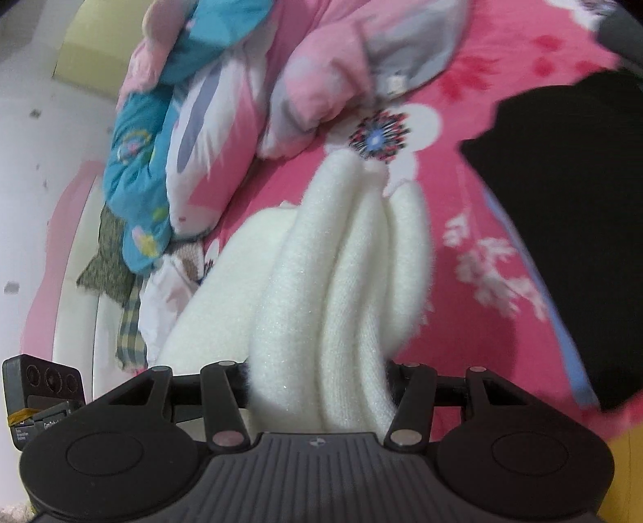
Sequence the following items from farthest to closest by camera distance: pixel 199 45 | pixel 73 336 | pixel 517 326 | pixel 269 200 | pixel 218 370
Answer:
pixel 73 336 > pixel 269 200 > pixel 199 45 > pixel 517 326 > pixel 218 370

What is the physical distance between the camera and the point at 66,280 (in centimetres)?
98.8

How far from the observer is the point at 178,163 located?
0.585m

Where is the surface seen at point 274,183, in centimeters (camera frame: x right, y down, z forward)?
(-10.7, -18.0, 67.9)

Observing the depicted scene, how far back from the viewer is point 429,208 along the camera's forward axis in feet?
1.298

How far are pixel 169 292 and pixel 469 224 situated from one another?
73.0 cm

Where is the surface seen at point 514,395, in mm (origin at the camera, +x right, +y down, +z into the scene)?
(55, 37, 67)

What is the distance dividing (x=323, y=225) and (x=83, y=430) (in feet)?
0.306

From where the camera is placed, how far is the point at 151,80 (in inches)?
20.54

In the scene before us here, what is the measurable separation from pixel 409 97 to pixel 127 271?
1.168 metres

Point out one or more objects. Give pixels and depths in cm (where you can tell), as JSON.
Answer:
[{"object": "pink floral bedsheet", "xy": [495, 250], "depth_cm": 31.4}, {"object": "white knitted garment", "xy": [320, 292], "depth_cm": 9.5}, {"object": "pink-and-grey quilt", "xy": [320, 79], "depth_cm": 43.0}, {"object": "black cloth", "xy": [564, 222]}]

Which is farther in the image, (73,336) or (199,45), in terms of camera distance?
(73,336)

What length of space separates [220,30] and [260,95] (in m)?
0.163

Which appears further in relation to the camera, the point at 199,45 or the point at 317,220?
the point at 199,45

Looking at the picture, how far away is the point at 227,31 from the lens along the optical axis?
404mm

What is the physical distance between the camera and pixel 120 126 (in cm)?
64.5

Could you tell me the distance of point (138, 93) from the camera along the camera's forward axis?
617 mm

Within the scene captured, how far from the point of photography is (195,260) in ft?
2.723
